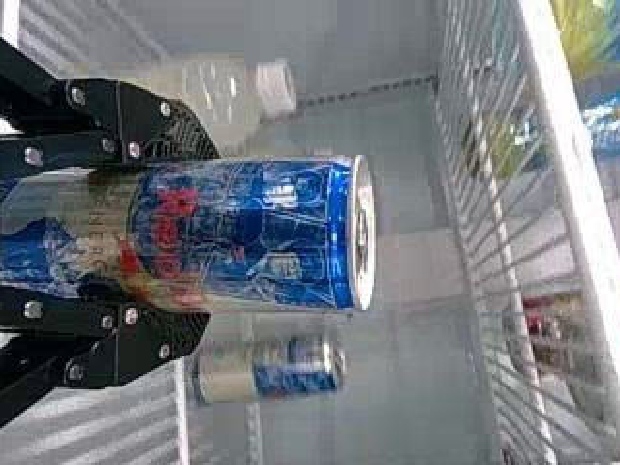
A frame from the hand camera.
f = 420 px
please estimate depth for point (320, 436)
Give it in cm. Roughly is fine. About 51 cm.
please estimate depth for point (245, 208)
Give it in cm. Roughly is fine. About 13 cm.
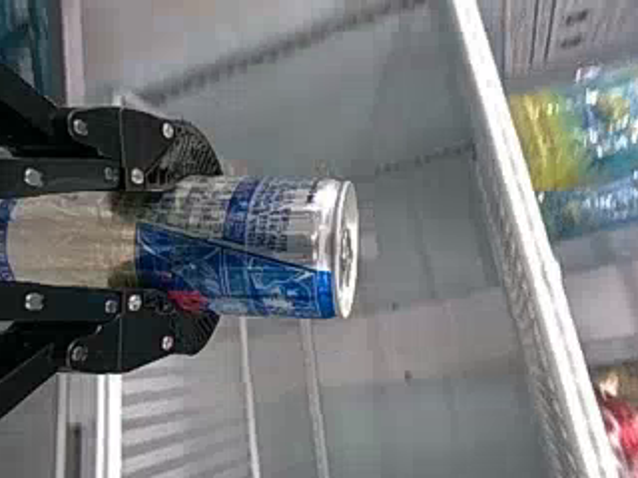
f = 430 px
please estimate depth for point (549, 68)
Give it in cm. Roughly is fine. About 42 cm.
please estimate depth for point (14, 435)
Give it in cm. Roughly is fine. About 72 cm.
